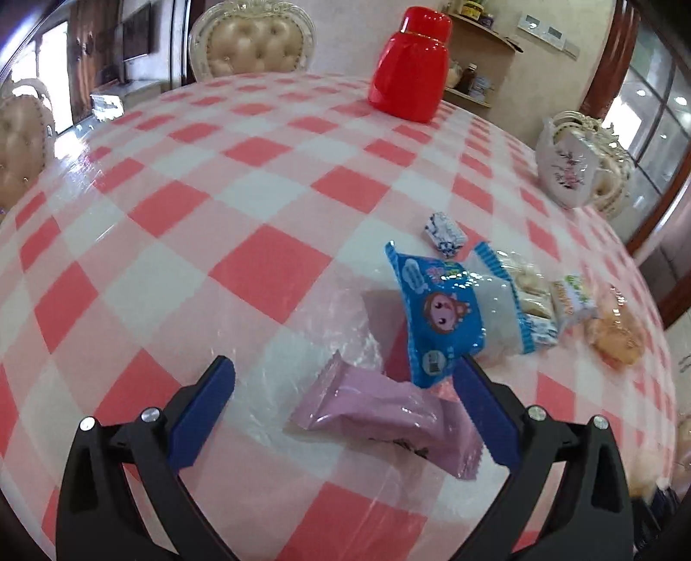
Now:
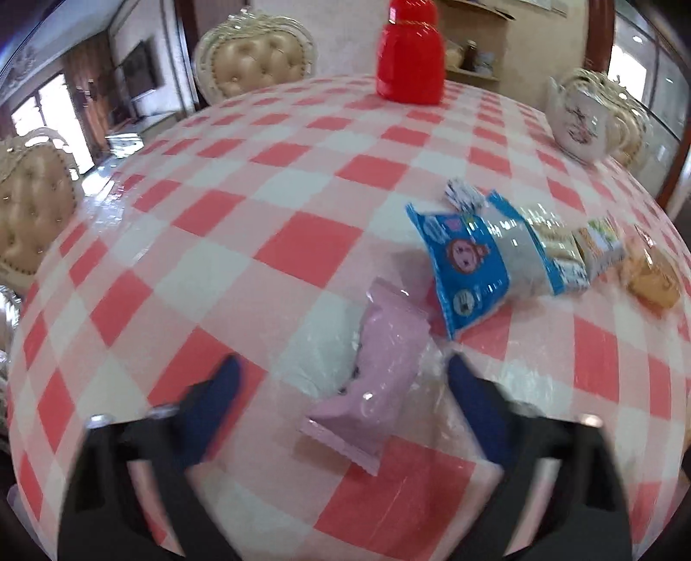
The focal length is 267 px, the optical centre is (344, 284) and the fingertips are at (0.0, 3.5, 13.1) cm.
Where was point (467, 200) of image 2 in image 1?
[449, 240]
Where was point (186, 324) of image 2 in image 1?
[131, 342]
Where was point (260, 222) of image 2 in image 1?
[221, 230]
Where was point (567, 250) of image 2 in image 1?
[541, 306]
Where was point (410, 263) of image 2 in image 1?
[380, 305]
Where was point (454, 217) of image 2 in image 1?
[436, 263]
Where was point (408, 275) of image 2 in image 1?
[376, 321]
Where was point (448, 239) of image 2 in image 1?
[427, 290]
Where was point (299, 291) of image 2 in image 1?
[256, 323]
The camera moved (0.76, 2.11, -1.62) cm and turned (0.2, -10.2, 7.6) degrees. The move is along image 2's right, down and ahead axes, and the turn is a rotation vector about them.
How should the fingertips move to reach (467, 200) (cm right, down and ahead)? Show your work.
In image 1: (449, 240)
Lens distortion: too large to triangulate
Depth by eye ≈ 18.8 cm
Right of the camera ≈ 9.8 cm
Down from the camera ≈ -6.6 cm
From the fingertips = (right, down, depth) − fingertips = (9.8, -6.6, 18.8) − (0.0, 3.5, 13.1) = (9.8, -10.1, 5.7) cm
Is that point where the fingertips would close? no
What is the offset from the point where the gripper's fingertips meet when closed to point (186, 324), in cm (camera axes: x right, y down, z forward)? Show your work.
In image 1: (131, 342)
Lens distortion: too large to triangulate
Depth by eye ≈ 14.2 cm
Right of the camera ≈ -9.7 cm
Down from the camera ≈ 2.5 cm
From the fingertips = (right, down, depth) − fingertips = (-9.7, 2.5, 14.2) − (0.0, 3.5, 13.1) = (-9.7, -1.0, 1.1) cm
Is that point where the fingertips would close? no
